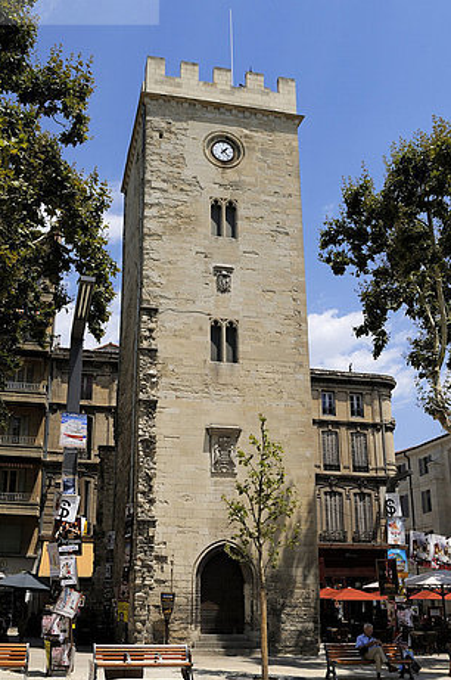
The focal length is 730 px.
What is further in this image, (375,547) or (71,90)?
(375,547)

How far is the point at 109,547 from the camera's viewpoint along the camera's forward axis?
2837 centimetres

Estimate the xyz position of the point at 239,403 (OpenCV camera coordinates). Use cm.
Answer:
(47, 213, 2447)

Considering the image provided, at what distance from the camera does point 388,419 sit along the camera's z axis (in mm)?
43451

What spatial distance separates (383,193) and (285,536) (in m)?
11.2

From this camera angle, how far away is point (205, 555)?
22530 mm

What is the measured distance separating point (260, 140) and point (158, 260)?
6819 millimetres

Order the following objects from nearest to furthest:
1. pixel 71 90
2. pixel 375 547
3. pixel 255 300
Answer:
pixel 71 90 < pixel 255 300 < pixel 375 547

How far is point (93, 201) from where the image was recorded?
20.4 m

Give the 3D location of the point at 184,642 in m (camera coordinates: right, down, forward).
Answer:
(-1.21, 9.04, 21.63)

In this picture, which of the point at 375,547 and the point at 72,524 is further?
the point at 375,547

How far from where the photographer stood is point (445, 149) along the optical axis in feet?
64.2

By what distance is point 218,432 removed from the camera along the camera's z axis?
23823 millimetres

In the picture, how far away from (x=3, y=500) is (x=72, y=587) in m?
22.8

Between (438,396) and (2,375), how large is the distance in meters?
12.4

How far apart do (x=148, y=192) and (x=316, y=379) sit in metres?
20.1

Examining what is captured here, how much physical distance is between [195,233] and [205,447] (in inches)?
301

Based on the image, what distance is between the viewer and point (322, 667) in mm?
19437

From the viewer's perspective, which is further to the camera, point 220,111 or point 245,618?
point 220,111

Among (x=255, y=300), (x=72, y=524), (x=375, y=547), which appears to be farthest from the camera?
(x=375, y=547)

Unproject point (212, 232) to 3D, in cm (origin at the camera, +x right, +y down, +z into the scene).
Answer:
(-45, -386, 2634)

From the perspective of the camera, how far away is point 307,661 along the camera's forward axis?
69.5 feet

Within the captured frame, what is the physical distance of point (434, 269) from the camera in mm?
20203
